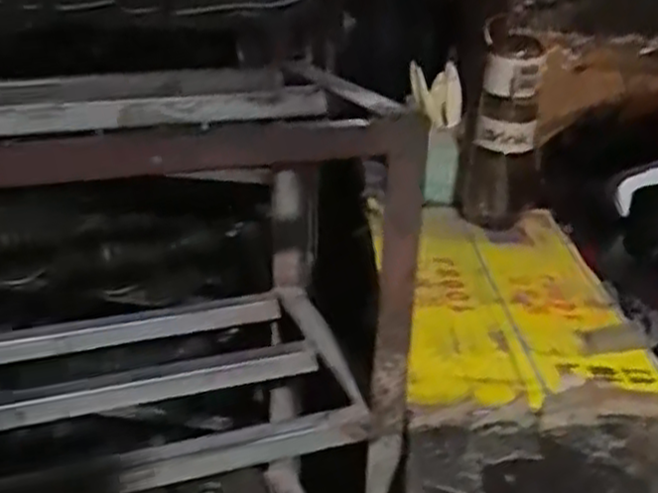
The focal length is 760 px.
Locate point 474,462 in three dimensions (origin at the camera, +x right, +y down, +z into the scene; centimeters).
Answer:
(10.2, 15.1, 53.4)

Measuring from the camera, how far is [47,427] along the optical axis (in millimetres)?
567

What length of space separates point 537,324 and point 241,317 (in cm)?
27.6

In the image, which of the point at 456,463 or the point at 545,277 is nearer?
the point at 456,463

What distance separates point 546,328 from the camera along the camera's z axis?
70.3cm

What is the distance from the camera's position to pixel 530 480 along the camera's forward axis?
0.522 m

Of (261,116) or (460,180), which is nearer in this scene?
(261,116)

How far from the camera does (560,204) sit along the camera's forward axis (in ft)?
3.470

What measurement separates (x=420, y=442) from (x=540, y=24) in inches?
23.65

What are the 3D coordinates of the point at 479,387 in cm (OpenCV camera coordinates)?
(12.0, 11.2, 60.7)

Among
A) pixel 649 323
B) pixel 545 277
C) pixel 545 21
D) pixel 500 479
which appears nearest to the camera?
pixel 500 479

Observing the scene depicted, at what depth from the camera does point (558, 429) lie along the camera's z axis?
57.4 cm

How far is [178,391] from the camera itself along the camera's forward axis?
59.5 centimetres

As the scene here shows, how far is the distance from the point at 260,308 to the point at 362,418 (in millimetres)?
216

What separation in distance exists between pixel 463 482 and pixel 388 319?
12.1 centimetres

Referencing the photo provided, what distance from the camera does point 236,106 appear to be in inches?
20.84

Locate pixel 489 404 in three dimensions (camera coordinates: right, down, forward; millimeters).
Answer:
(124, 122, 592)

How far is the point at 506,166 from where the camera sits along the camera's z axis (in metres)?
0.919

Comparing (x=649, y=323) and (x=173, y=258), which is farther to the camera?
(x=173, y=258)

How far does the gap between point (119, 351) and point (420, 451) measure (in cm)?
29.5

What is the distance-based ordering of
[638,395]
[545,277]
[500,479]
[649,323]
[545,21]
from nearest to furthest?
[500,479] < [638,395] < [649,323] < [545,277] < [545,21]

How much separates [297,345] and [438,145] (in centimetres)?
43.0

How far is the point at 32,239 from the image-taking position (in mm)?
1189
